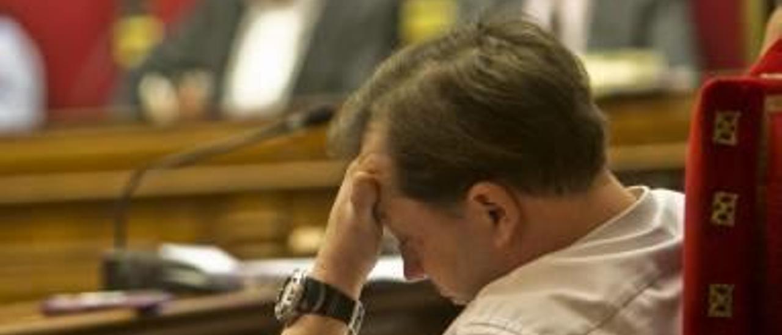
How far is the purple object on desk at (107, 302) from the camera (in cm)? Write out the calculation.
Endpoints: (43, 302), (170, 300)
Real size ≈ 21.4 cm
Apparent size = sqrt((170 - 43)^2 + (302 - 300)^2) = 127 px
Focal length ≈ 3360 px
Distance from the camera = focal length * real size / apparent size = 3360 * 21.4 / 127 = 566.2 cm
